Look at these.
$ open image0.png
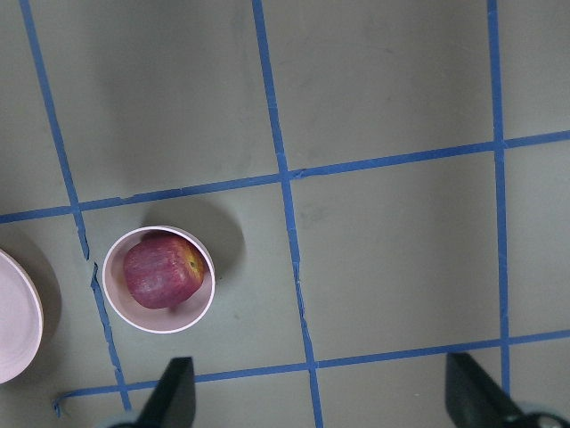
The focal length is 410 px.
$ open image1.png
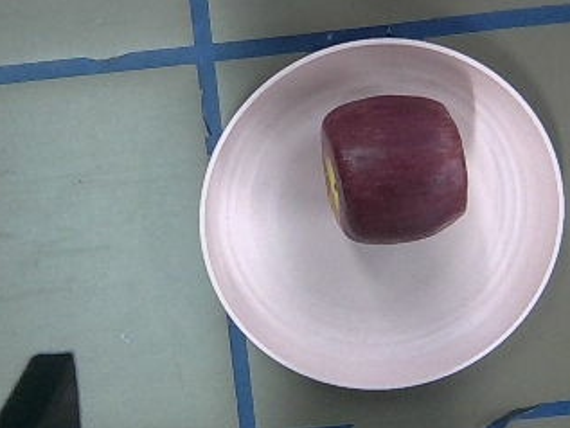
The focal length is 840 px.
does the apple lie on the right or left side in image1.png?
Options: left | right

right

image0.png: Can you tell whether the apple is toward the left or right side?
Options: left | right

left

